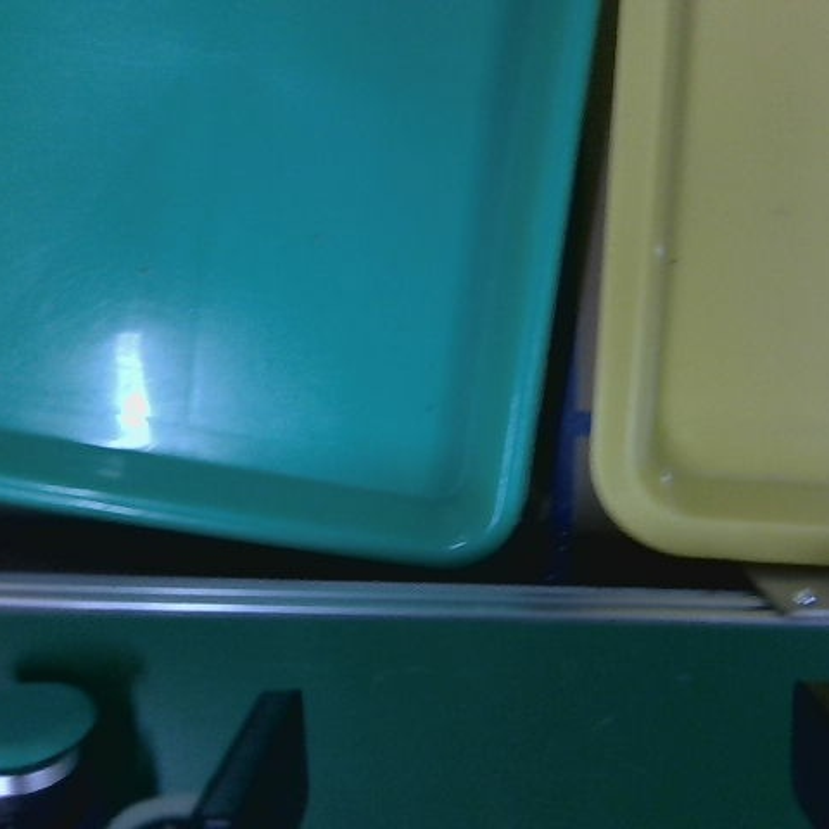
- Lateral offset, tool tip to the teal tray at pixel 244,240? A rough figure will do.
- 10 cm left
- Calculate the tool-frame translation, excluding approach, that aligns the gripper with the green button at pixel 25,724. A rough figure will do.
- 15 cm left; 4 cm down
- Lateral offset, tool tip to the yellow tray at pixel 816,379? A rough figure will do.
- 11 cm right
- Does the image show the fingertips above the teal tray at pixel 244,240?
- No
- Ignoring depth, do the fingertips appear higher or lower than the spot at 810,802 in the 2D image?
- Higher
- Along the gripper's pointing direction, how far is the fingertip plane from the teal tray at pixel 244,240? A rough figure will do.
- Approx. 14 cm
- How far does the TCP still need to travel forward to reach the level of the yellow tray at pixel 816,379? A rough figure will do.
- Approx. 14 cm
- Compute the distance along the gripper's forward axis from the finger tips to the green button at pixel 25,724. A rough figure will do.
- Approx. 7 cm
